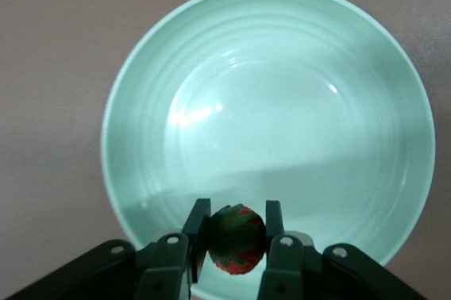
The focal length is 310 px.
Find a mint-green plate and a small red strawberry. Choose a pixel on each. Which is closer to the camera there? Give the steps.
Mint-green plate: at (267, 91), depth ~ 20.0 cm
Small red strawberry: at (237, 228), depth ~ 13.9 cm
Compare the depths: 13.9 < 20.0
Answer: small red strawberry
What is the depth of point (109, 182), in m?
0.185
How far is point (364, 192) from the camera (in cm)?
19.9
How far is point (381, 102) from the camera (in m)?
0.191
